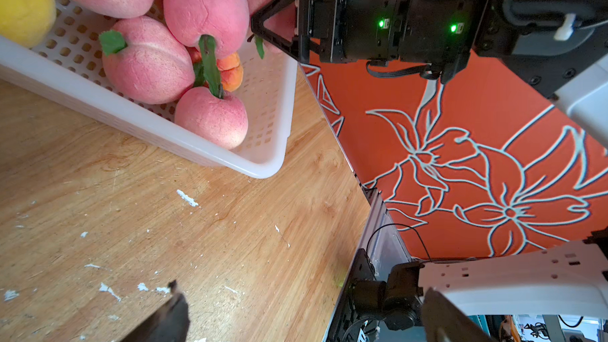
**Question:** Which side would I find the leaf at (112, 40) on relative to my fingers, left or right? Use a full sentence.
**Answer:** With respect to the fingers, the leaf at (112, 40) is located on the left.

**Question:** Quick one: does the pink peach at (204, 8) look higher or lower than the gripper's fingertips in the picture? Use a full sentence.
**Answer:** In the picture, the pink peach at (204, 8) appears higher than the gripper's fingertips.

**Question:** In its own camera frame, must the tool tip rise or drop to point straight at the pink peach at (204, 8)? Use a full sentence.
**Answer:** To point straight at the pink peach at (204, 8), the robot's hand shifts in its camera picture up.

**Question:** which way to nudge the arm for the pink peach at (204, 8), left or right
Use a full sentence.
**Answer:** For alignment with the pink peach at (204, 8), the direction of travel is left.

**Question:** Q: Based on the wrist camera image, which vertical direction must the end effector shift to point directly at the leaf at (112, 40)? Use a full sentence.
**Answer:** For pointing at the leaf at (112, 40), the required shift in the wrist image is up.

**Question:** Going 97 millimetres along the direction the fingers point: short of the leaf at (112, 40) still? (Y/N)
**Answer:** Y.

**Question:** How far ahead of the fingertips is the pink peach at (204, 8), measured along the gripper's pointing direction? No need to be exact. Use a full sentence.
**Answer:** To be level with the pink peach at (204, 8), the gripper must still advance 180 millimetres.

